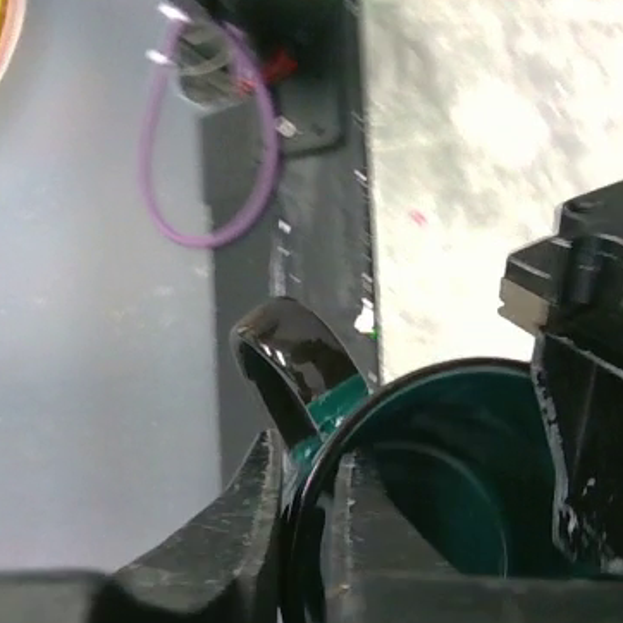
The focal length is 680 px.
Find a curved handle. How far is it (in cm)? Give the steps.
Position in the image: (296, 363)
Endpoints: (257, 391), (340, 341)
Apparent span = √((340 − 257)² + (391 − 341)²) = 97 px
True span ≈ 2.1 cm
Distance = focal length × true span / apparent span = 680 × 2.1 / 97 = 14.7 cm
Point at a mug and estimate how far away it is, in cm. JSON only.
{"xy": [465, 475], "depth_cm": 17.3}
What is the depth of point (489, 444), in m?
0.171
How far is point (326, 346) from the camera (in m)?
0.149
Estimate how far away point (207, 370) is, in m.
0.471
